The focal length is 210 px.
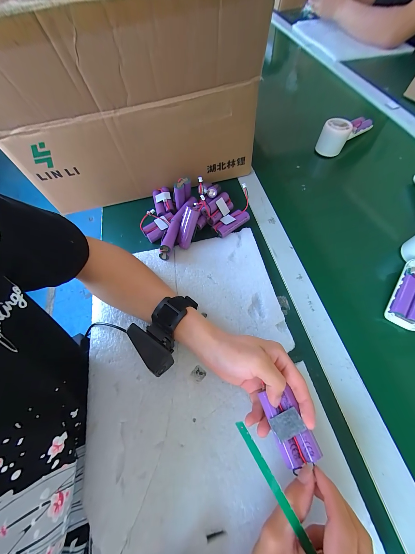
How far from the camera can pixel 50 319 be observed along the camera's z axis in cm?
23.4

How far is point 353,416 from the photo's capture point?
0.802 ft

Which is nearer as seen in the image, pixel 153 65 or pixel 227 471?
pixel 227 471

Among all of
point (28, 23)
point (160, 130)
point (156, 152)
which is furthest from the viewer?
point (156, 152)

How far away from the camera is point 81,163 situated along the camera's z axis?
1.124 ft

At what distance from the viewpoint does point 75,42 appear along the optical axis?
0.712 feet

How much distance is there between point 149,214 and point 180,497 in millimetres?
381

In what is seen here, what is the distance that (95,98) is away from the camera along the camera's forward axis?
0.272 meters

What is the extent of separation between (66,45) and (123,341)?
348mm

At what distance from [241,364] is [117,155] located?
14.68 inches

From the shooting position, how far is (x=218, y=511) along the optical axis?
20.7cm

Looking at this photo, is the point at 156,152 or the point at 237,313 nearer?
the point at 237,313

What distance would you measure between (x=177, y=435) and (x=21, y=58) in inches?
17.58

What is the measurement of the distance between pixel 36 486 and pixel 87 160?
409mm

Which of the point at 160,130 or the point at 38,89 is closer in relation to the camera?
the point at 38,89

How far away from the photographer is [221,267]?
340 mm

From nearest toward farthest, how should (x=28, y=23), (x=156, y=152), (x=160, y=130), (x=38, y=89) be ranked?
(x=28, y=23)
(x=38, y=89)
(x=160, y=130)
(x=156, y=152)

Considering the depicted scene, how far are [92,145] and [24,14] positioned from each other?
13.8 centimetres

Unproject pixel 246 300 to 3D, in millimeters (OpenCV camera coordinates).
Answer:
(58, 36, 310)

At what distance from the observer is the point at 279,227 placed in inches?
15.09

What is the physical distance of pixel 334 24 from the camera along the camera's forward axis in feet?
2.649

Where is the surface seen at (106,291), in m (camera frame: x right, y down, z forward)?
(-0.140, 0.020, 0.285)

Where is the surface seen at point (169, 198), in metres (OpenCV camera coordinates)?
(-0.076, -0.155, 0.408)
